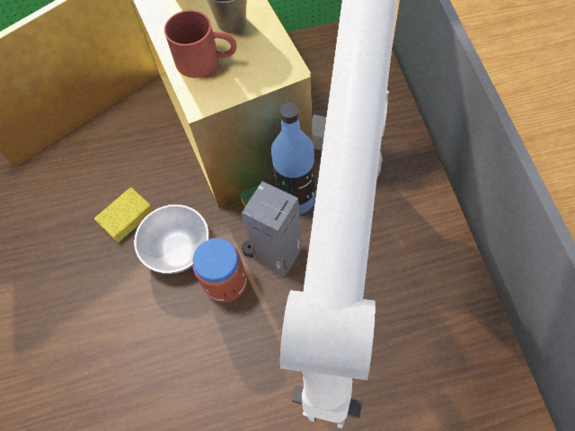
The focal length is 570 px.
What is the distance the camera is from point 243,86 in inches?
37.17

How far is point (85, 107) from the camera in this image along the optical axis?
4.150 feet

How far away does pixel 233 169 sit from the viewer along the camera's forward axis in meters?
1.083

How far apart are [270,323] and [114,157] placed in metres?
0.509

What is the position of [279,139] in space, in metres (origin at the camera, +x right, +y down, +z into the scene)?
(-0.013, -0.130, 0.982)

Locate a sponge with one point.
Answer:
(124,215)

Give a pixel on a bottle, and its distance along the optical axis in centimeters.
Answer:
[294, 159], 99.2 centimeters

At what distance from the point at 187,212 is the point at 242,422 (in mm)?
410

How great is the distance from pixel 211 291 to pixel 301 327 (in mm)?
500

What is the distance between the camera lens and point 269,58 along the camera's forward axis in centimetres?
96.8

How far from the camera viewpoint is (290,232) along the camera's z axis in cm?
99.8

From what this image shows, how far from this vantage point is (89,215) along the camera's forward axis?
3.919 feet

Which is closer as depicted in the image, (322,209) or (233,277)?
(322,209)

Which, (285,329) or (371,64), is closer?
(285,329)

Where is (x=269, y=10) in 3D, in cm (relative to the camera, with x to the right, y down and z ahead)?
(-3.1, -36.3, 101.6)

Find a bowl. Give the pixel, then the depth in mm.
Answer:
(170, 238), 1157 mm

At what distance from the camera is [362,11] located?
0.631m

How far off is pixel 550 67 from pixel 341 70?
1777 mm

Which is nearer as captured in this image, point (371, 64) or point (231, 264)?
point (371, 64)

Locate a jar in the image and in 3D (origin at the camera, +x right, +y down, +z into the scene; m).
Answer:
(219,269), at (-0.117, 0.094, 0.995)

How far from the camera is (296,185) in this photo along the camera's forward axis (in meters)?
1.061
